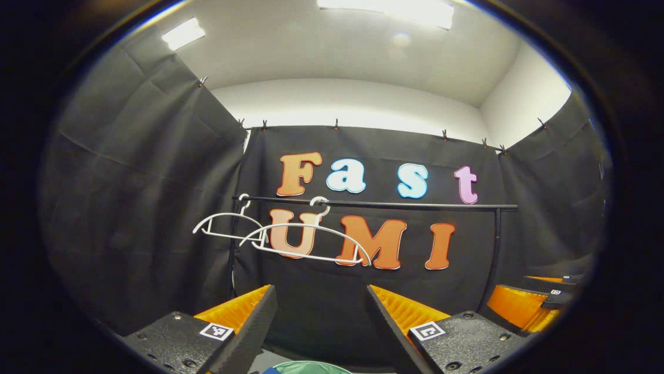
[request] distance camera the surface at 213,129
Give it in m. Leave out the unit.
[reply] 0.888
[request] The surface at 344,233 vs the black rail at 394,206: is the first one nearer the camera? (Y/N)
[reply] N
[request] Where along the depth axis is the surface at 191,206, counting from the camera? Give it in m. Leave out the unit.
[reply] 0.745
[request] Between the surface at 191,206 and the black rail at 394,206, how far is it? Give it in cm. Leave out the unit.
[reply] 91.5
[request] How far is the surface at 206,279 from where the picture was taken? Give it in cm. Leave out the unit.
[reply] 76.0
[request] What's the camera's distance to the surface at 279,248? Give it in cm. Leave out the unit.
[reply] 101.0
